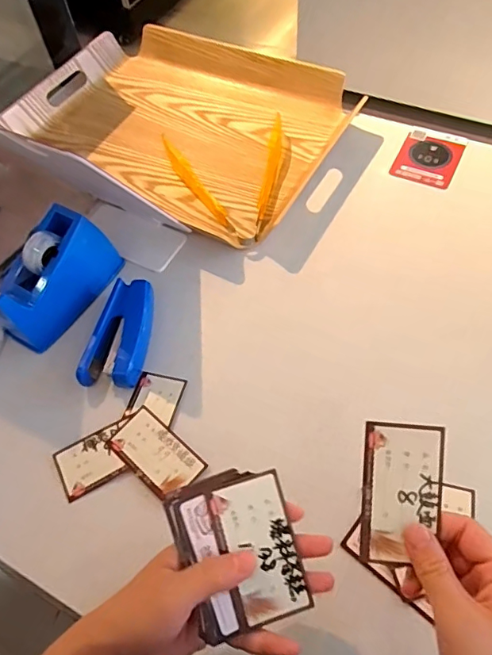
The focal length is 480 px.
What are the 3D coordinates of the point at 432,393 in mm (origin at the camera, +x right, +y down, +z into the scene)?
(212, 75, 549)

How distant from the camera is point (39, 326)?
0.489 metres

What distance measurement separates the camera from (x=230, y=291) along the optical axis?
53.8cm

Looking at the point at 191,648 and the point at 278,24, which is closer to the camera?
the point at 191,648

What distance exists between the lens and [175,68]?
2.429 ft

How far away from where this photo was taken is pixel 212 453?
17.39 inches

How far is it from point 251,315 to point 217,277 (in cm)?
6.3

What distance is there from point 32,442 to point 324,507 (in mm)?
283

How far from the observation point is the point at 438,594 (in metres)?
0.276

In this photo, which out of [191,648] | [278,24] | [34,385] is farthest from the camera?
[278,24]

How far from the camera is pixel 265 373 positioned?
0.486 metres

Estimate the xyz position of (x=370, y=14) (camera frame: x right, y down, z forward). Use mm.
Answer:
(474, -1187, 1831)

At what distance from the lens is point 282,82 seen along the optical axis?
2.273 feet

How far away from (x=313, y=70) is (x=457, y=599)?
0.653m

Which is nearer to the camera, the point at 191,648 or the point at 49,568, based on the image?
the point at 191,648

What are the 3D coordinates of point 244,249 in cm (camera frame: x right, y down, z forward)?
(-0.2, -9.0, 55.8)

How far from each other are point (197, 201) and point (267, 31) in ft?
7.567

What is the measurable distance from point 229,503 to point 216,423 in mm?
148

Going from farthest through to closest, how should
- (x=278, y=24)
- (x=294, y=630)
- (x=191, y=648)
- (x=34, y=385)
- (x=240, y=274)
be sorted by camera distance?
(x=278, y=24), (x=240, y=274), (x=34, y=385), (x=294, y=630), (x=191, y=648)

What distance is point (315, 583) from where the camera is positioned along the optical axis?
1.015 ft

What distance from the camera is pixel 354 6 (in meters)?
1.806

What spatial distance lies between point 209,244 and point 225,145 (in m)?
0.173

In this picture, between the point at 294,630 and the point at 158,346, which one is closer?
the point at 294,630
